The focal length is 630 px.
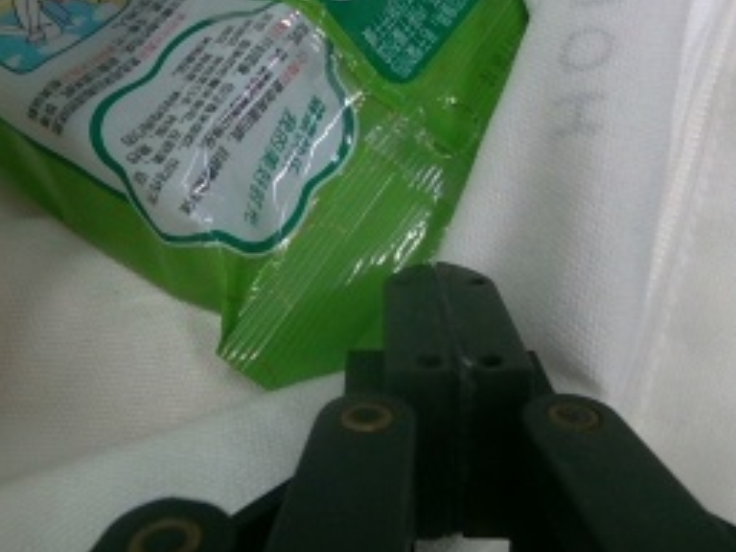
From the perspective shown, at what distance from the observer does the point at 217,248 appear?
0.334 ft

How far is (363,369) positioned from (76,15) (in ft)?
0.283

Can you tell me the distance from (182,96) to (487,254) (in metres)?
0.058

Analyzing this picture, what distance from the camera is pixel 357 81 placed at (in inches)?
4.61

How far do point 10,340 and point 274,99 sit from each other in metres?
0.059

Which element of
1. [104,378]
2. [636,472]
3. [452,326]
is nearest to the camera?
[636,472]

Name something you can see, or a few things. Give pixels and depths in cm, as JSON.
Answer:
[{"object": "green packet", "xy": [240, 150], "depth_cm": 10.5}]

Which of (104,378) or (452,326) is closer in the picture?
(452,326)

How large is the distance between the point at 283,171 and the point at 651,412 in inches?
3.01

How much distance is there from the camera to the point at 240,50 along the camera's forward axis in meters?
0.108

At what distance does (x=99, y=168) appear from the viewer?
102mm

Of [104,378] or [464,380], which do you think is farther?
[104,378]

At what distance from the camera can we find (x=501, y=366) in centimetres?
7.4

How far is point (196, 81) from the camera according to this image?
0.107 meters

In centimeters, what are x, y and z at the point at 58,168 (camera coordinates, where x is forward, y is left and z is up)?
(10.5, 5.2, 1.8)

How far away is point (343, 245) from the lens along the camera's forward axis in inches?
4.46

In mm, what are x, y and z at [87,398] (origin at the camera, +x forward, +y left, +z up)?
(102, 46, -20)

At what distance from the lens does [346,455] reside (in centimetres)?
6.3
